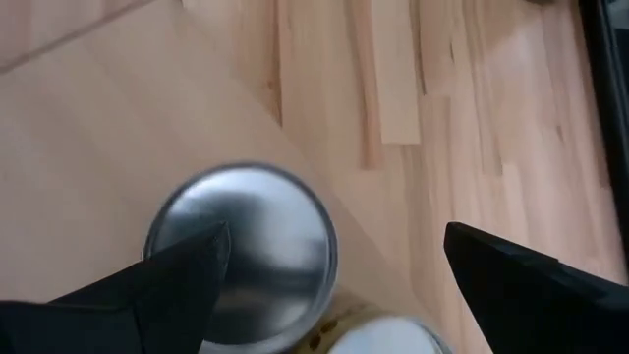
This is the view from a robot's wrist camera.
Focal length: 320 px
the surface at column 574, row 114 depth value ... 38 cm
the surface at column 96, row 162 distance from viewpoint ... 19 cm
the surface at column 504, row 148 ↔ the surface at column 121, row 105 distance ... 35 cm
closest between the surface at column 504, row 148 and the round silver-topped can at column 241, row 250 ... the round silver-topped can at column 241, row 250
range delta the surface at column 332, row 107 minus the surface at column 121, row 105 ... 9 cm
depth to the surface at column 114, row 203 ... 19 cm
